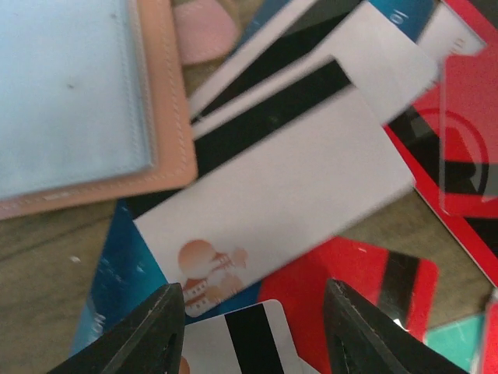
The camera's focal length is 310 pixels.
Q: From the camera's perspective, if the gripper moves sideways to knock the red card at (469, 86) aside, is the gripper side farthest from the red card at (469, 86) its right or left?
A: left
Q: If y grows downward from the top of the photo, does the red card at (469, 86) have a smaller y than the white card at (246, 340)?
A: yes
